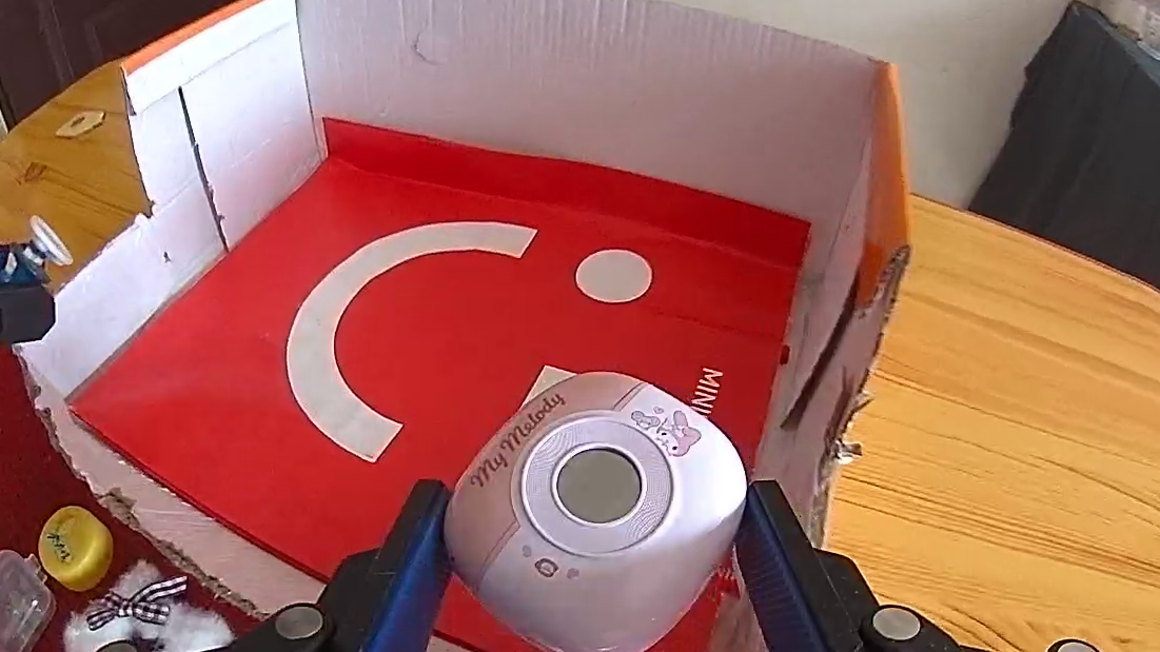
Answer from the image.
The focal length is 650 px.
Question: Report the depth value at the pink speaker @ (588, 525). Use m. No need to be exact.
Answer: It's roughly 0.10 m from the lens.

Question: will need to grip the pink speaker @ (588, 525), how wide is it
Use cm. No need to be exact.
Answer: Roughly 4 cm.

